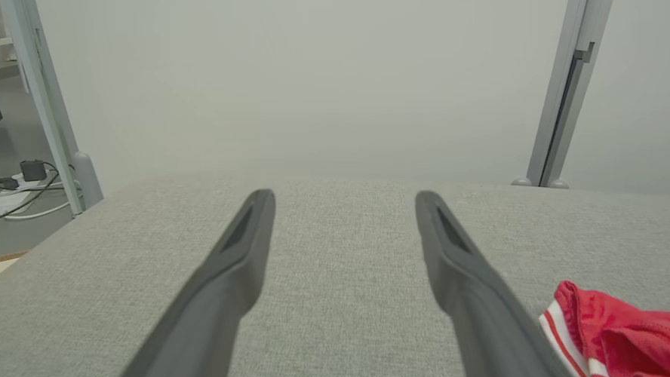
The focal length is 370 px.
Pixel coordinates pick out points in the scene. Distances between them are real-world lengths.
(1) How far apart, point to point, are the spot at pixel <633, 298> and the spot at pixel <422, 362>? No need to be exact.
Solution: 7 inches
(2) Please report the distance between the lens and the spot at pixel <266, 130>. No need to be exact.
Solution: 31 inches
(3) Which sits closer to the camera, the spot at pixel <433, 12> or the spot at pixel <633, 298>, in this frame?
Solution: The spot at pixel <633, 298>
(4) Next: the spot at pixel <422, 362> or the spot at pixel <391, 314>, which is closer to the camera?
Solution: The spot at pixel <422, 362>
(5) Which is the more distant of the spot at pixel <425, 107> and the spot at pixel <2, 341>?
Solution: The spot at pixel <425, 107>
